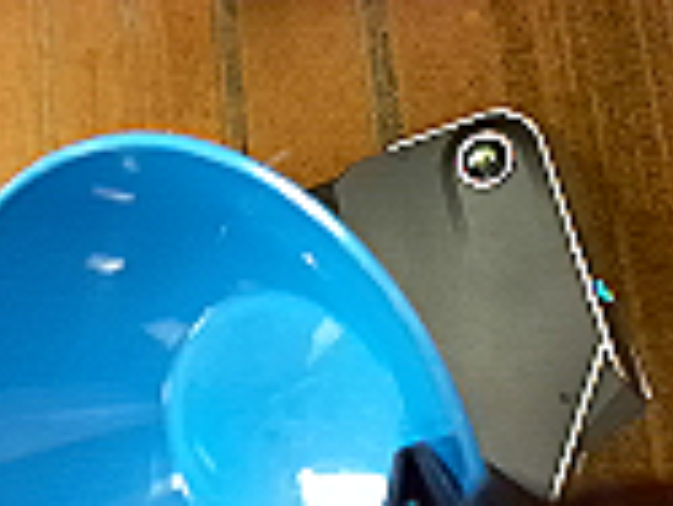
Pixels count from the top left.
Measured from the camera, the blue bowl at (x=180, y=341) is 6.9 in away.
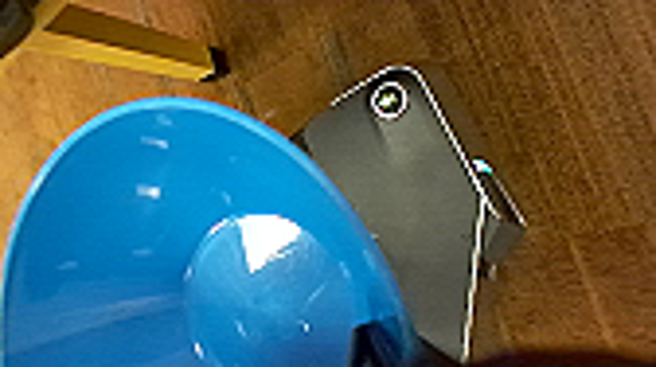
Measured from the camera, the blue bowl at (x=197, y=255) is 7.6 in away.
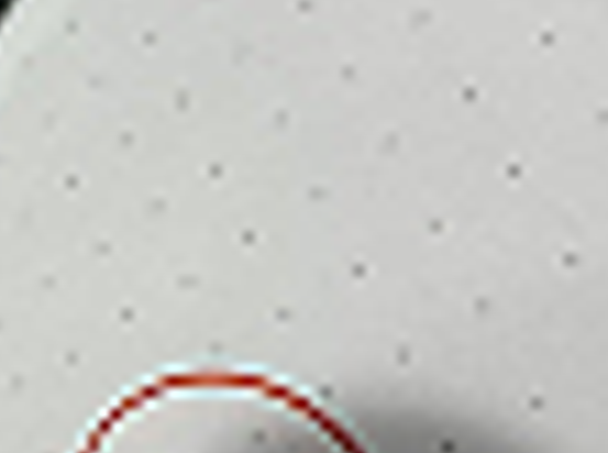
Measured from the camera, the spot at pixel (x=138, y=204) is 12.3 in away.
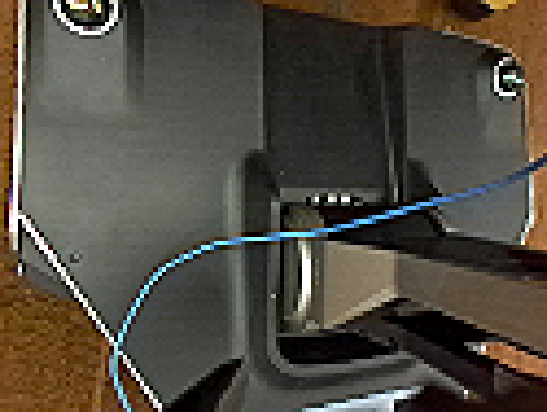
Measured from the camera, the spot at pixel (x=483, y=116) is 21.3 in away.
